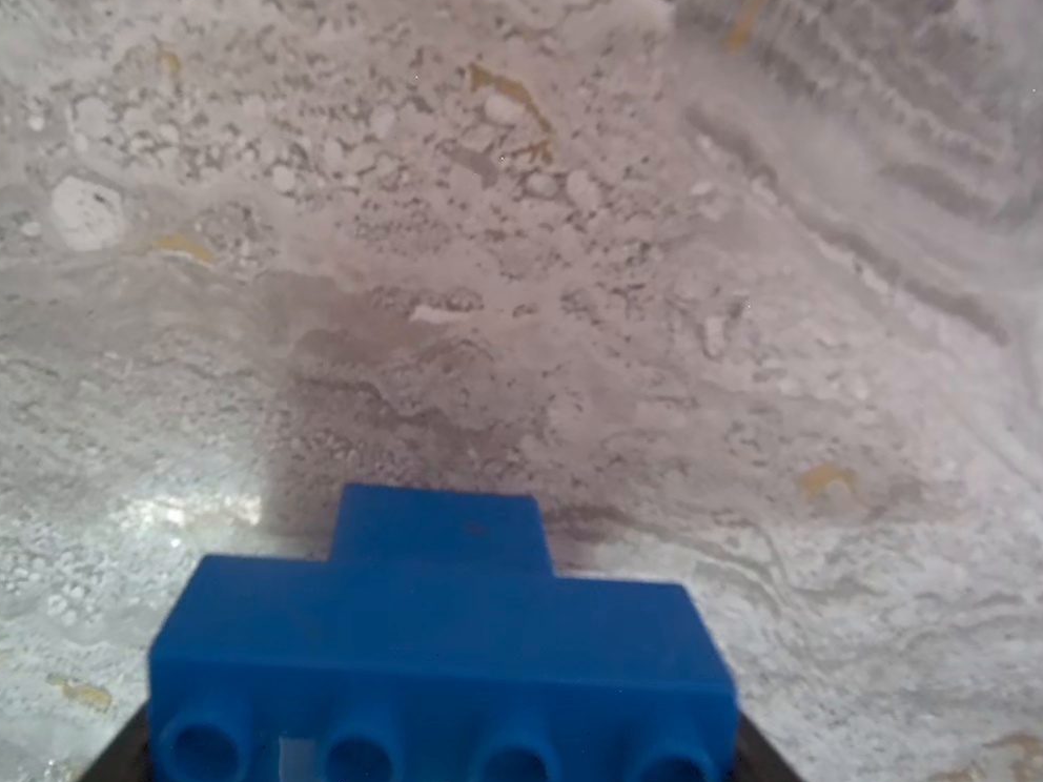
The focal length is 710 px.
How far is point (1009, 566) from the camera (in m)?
0.118
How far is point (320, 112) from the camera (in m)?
0.099
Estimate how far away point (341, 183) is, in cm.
10.2
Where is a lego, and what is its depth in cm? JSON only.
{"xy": [446, 734], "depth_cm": 7.5}
